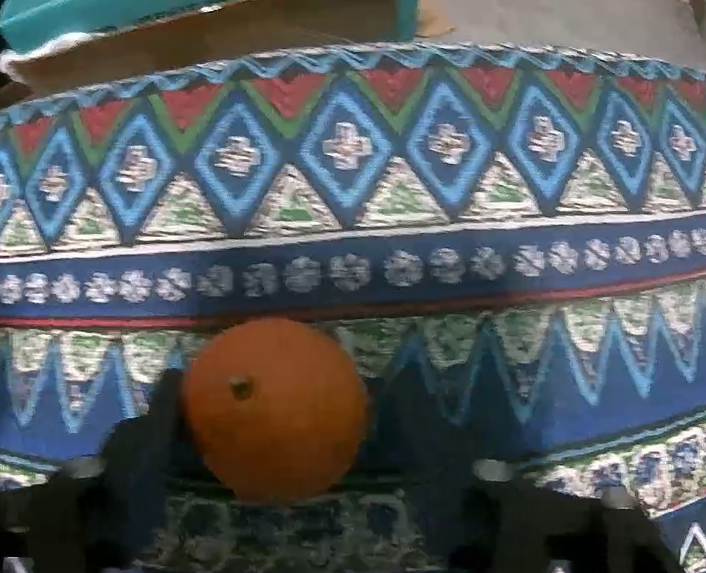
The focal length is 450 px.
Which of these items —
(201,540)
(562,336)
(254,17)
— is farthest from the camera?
(254,17)

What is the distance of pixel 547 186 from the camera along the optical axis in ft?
0.465

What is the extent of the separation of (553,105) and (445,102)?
0.042 meters

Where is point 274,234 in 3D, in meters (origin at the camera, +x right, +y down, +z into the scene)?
(-0.024, -0.016, 0.139)

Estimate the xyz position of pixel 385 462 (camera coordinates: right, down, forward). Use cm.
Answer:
(1.0, 5.0, 12.3)

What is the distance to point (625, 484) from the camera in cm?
11.6

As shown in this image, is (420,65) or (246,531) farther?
(420,65)

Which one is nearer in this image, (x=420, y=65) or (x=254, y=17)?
(x=420, y=65)

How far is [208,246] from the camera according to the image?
0.451 ft

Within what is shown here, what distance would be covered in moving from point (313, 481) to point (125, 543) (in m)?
0.044

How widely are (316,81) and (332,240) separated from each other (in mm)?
56

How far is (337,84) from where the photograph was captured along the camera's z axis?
14.3 centimetres

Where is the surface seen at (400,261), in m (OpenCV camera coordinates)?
(0.015, -0.008, 0.139)

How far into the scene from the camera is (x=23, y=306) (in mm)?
132

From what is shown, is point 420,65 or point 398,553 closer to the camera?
point 398,553

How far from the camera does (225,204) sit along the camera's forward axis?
139 mm

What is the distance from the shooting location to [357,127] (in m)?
0.142

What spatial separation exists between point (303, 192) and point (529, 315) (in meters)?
0.082

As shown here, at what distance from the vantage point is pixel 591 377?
0.424ft

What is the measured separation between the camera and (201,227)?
138 millimetres

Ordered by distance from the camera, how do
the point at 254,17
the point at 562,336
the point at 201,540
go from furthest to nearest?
1. the point at 254,17
2. the point at 562,336
3. the point at 201,540

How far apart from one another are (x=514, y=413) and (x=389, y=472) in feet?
0.135

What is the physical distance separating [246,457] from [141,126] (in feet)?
0.390
